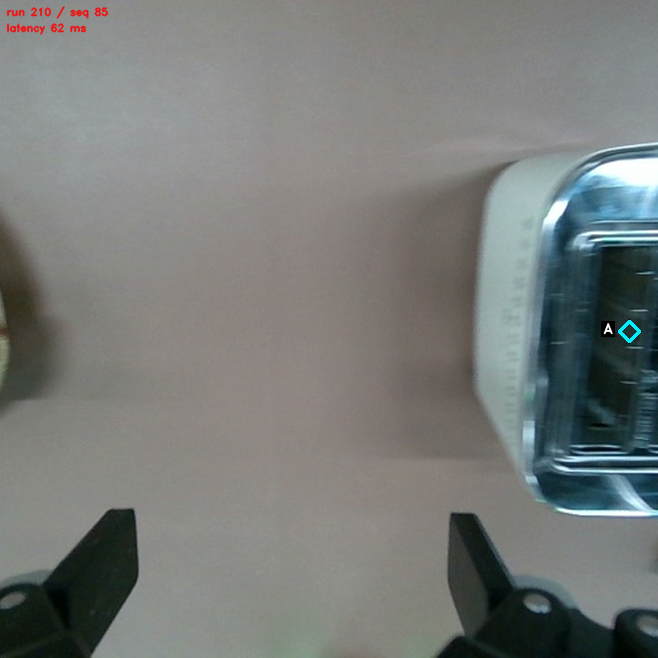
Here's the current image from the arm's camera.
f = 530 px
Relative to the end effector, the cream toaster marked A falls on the right.
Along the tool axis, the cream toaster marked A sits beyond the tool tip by 7.3 inches.
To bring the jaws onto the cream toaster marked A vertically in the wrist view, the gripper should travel 1.5 inches up.
